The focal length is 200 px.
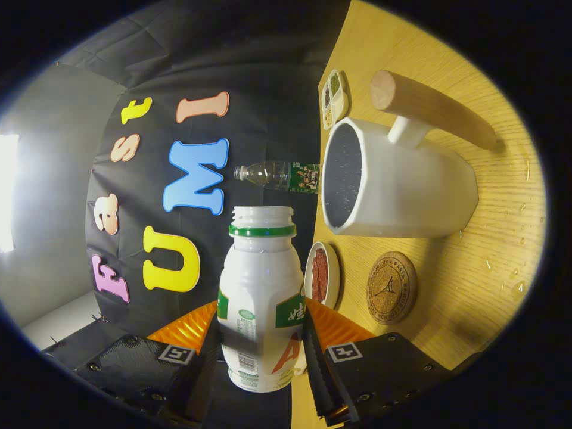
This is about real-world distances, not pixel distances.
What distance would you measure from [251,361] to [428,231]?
0.152 m

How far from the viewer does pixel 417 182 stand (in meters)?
0.088

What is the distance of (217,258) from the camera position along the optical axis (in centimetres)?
71.8

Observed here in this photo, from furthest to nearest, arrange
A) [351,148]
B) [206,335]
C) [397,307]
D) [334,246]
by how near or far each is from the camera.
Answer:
[334,246] → [397,307] → [351,148] → [206,335]

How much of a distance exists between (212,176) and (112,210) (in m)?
0.595

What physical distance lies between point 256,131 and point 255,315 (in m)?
0.812

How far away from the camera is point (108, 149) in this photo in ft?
2.347

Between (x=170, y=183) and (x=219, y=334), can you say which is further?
(x=170, y=183)

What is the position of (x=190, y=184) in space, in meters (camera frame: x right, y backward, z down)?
(-0.390, -0.730, -0.147)

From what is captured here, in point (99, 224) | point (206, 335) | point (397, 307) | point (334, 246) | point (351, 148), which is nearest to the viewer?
point (206, 335)

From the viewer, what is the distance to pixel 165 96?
2.411 ft

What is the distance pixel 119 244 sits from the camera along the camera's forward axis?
0.699 meters

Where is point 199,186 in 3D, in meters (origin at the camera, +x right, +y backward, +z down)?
(-0.348, -0.731, -0.132)

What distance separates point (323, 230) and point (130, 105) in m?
1.355

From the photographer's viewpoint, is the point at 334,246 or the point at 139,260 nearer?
the point at 334,246

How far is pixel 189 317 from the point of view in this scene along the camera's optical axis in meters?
0.093

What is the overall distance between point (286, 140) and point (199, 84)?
629mm

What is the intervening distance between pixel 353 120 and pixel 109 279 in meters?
1.244

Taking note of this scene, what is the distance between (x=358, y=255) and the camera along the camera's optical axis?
0.281 m

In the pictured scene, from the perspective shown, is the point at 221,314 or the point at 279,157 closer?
the point at 221,314

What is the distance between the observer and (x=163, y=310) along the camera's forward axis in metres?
0.689

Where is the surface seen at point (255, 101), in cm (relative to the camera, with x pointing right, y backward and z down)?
(-12.1, -75.1, -59.7)

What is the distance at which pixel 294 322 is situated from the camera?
97 mm
